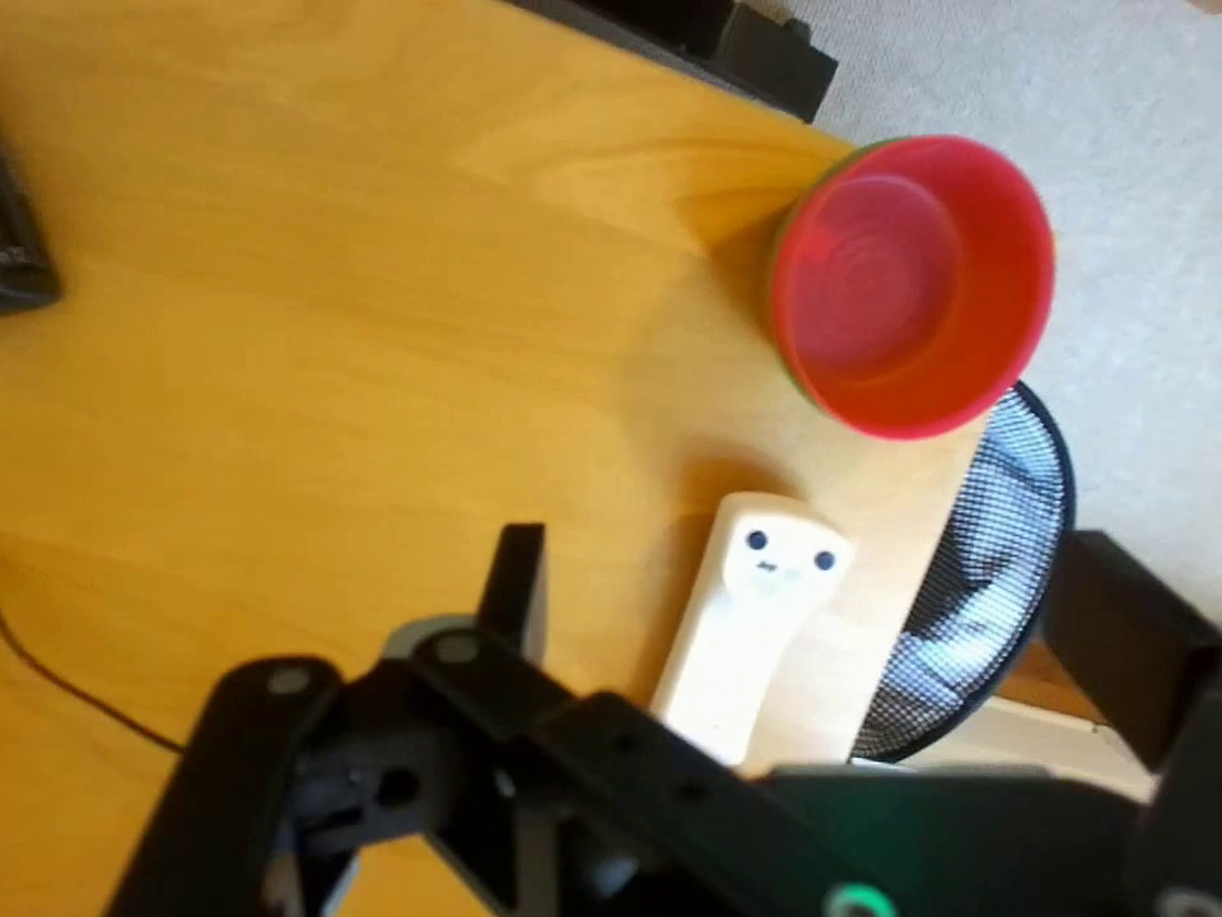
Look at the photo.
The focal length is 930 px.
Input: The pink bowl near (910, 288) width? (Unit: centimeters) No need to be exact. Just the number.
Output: 12
